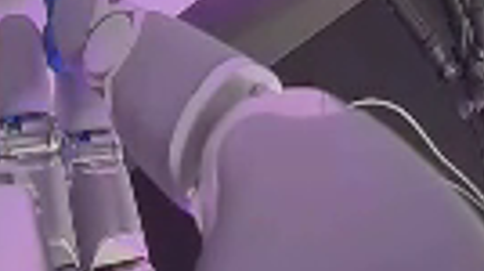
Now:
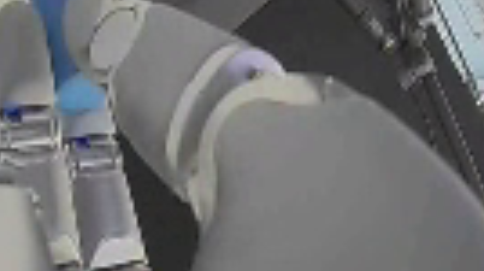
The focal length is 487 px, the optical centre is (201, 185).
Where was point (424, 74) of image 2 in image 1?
[483, 106]
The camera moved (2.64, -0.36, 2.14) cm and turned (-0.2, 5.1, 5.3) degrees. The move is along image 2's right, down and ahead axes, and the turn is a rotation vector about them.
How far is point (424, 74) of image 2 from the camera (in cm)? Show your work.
In image 1: (483, 106)
Lens distortion: too large to triangulate
Estimated depth ≈ 63.8 cm
